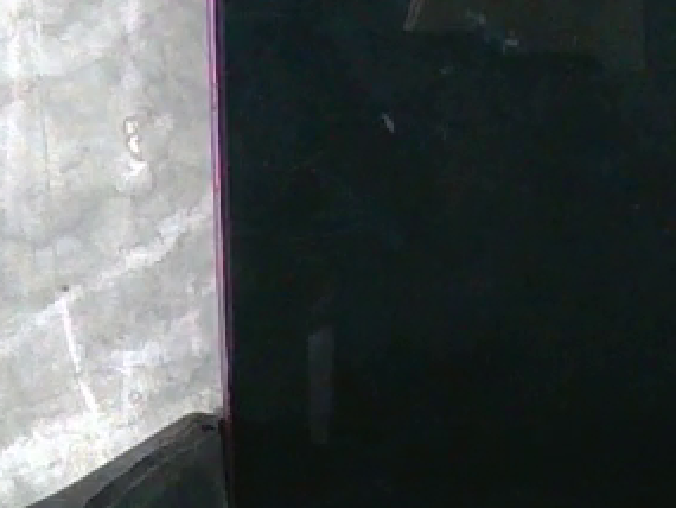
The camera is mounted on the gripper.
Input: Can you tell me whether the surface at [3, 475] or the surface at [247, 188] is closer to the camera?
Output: The surface at [247, 188]
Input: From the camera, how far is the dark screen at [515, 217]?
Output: ~135 millimeters
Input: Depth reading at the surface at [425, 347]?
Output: ~143 millimeters
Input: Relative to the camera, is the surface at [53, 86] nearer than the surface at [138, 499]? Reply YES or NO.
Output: NO
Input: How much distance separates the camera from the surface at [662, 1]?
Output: ~124 millimeters
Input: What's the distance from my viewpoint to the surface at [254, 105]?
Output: ~136 millimeters
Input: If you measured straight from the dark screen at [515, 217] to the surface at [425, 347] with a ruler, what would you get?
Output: ~23 millimeters
